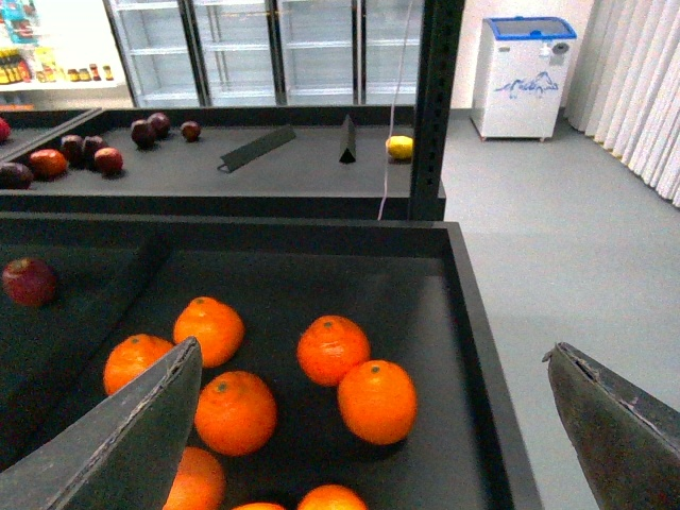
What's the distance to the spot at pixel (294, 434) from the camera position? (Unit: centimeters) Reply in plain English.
The spot at pixel (294, 434) sits 52.5 cm from the camera.
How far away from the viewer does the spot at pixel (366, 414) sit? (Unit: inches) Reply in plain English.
The spot at pixel (366, 414) lies at roughly 18.4 in from the camera.
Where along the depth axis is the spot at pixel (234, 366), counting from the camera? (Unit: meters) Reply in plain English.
Seen from the camera, the spot at pixel (234, 366) lies at a depth of 0.623 m.
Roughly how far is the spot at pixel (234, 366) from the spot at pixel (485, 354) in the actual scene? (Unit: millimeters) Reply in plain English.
The actual distance between the spot at pixel (234, 366) and the spot at pixel (485, 354) is close to 357 mm.
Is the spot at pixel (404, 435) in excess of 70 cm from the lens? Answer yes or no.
No.
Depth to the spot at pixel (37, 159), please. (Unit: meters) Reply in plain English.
In this image, the depth of the spot at pixel (37, 159) is roughly 1.130 m.
